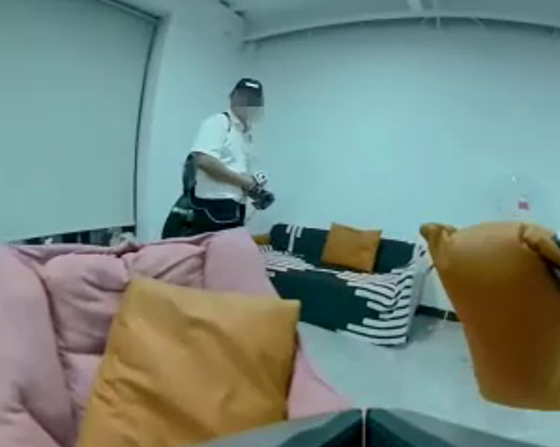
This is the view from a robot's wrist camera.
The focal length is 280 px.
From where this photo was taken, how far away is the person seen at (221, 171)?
Estimated at 1.74 m.
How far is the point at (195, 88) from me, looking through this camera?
It's roughly 2.81 m from the lens.
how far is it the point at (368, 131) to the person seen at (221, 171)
~1.42 m
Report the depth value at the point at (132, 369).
0.45 m.
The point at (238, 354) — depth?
0.49 m, roughly.
